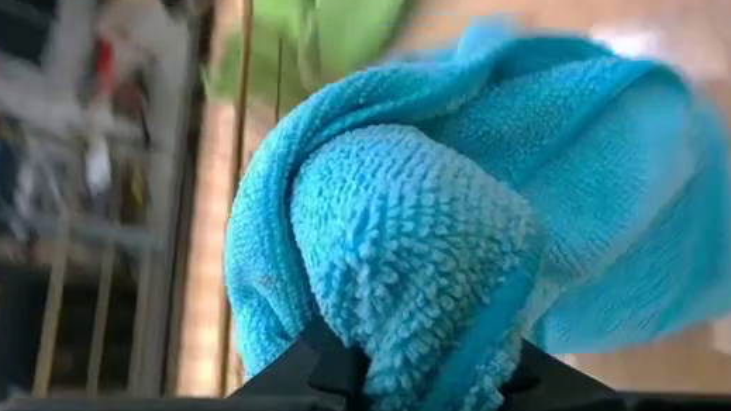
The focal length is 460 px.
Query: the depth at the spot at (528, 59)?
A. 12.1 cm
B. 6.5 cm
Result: A
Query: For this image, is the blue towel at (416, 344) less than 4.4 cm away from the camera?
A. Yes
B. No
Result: B
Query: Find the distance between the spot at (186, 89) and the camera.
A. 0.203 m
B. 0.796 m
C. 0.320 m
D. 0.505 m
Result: D
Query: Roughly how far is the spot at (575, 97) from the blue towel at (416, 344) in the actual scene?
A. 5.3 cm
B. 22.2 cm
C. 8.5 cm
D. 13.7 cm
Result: C
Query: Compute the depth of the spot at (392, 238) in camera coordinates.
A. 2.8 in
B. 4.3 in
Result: A
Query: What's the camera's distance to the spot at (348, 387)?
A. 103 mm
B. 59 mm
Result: B
